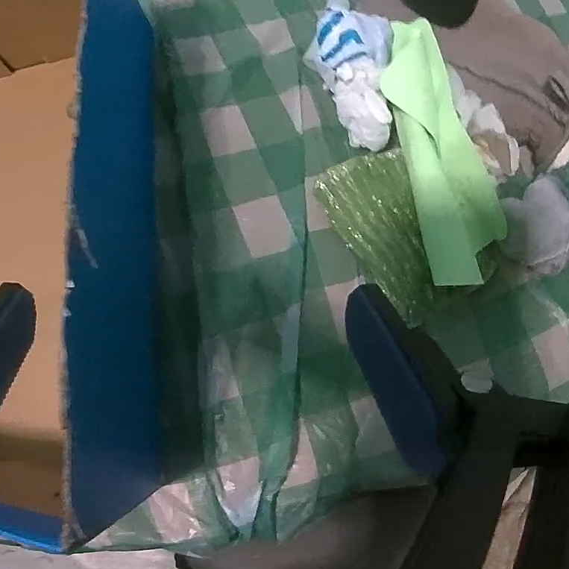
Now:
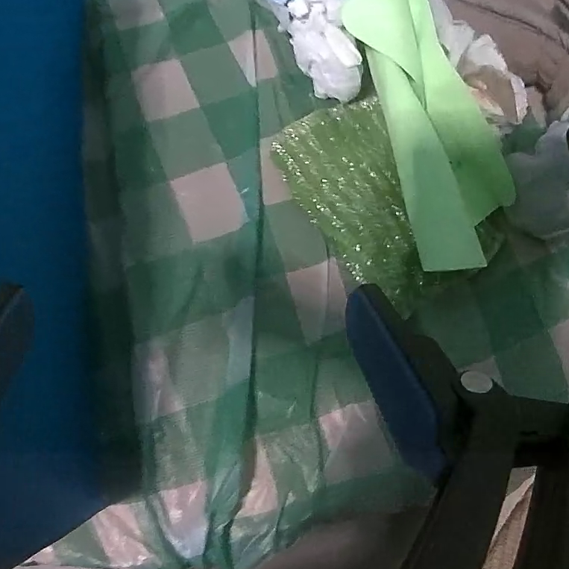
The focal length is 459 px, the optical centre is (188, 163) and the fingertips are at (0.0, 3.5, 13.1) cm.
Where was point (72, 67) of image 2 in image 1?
[147, 103]
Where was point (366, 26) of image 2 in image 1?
[397, 91]
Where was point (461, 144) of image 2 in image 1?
[465, 189]
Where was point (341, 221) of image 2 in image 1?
[371, 246]
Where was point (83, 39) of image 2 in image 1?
[153, 78]
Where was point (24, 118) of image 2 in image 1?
[125, 145]
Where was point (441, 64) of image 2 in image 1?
[454, 125]
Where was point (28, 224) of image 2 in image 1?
[128, 233]
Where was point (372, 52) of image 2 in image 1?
[400, 113]
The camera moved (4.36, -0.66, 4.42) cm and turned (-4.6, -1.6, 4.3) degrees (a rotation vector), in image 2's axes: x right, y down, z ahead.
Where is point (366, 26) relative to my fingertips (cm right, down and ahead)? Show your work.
Match in image 1: (397, 91)
Lens distortion: too large to triangulate
Estimated depth: about 19.6 cm
Right of the camera: about 8.3 cm
Down from the camera: about -6.4 cm
Offset = (right, down, depth) - fingertips = (8.3, -6.4, 19.6) - (0.0, 3.5, 13.1) = (8.3, -9.9, 6.5) cm
Is that point where the fingertips would close? no
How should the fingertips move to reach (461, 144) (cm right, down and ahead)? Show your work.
Match in image 1: (465, 189)
Lens distortion: too large to triangulate
Estimated depth: about 17.9 cm
Right of the camera: about 12.2 cm
Down from the camera: about -0.9 cm
Offset = (right, down, depth) - fingertips = (12.2, -0.9, 17.9) - (0.0, 3.5, 13.1) = (12.2, -4.4, 4.8) cm
Is that point where the fingertips would close? no
